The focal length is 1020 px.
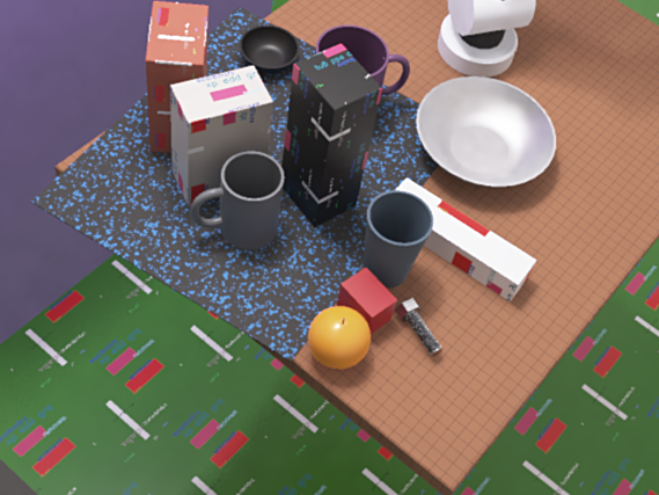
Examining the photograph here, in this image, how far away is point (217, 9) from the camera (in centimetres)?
197.8

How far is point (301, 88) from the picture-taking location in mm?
1096

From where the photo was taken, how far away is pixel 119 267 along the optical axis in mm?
2242

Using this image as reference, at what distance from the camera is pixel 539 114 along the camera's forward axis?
1.329 meters

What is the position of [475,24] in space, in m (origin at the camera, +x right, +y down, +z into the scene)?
(0.191, -0.292, 1.325)

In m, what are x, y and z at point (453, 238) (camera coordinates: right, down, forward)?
(0.146, -0.011, 1.198)

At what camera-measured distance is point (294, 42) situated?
1.368 meters

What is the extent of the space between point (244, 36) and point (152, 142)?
0.702 ft

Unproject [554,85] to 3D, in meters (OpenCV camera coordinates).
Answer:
(0.316, -0.228, 1.417)

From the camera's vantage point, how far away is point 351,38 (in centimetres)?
130.2

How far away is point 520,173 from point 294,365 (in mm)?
397

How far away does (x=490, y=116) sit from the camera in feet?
4.446

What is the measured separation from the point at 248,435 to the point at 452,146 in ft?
3.113

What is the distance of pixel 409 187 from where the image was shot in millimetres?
1233

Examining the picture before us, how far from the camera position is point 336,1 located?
4.790 ft
